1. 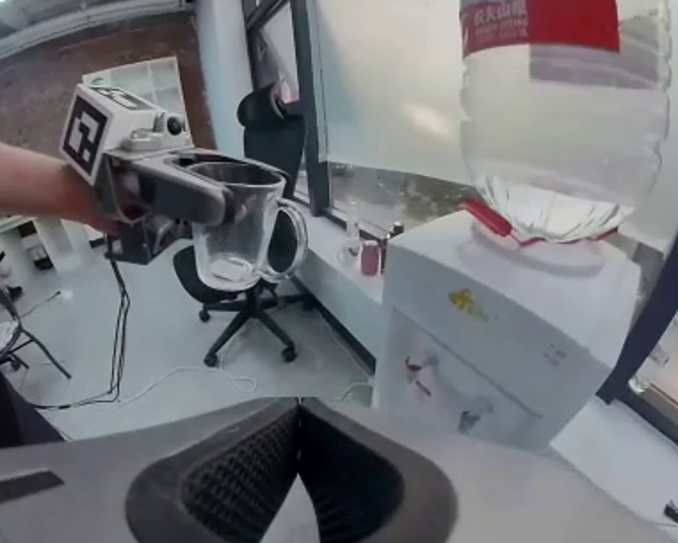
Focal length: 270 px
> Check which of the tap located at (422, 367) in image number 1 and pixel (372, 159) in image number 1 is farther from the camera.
Pixel (372, 159) in image number 1
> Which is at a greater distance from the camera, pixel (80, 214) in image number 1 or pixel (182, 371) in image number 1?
Pixel (182, 371) in image number 1
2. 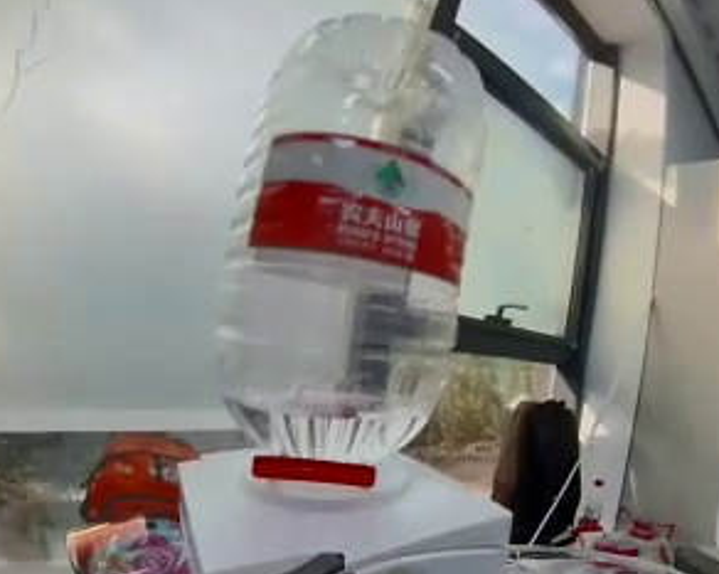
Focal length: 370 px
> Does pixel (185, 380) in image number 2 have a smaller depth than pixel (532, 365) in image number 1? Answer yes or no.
No
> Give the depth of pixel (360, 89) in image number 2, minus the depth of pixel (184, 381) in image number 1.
-781 millimetres
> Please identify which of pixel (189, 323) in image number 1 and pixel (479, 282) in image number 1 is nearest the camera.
Pixel (479, 282) in image number 1
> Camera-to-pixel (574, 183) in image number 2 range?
1314 millimetres
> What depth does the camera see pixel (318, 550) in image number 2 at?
255 millimetres
